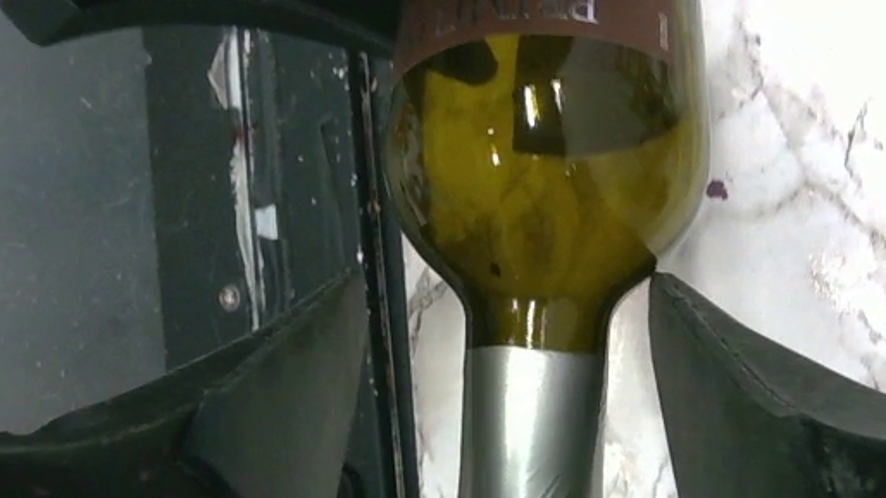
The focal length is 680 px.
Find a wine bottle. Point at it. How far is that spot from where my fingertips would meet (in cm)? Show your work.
Where the fingertips would meet: pixel (504, 291), depth ~ 14.9 cm
Wine bottle: pixel (547, 147), depth ~ 12.0 cm
Ahead = object depth - fingertip depth = 12.0 - 14.9 = -2.9 cm
Right of the fingertips ~ 0.9 cm
Down from the fingertips ~ -2.9 cm
Total distance = sqrt(ahead**2 + right**2 + down**2) = sqrt((-2.9)**2 + 0.9**2 + (-2.9)**2) = 4.2 cm
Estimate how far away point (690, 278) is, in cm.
26.8
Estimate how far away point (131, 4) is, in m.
0.129
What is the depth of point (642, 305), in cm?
27.4
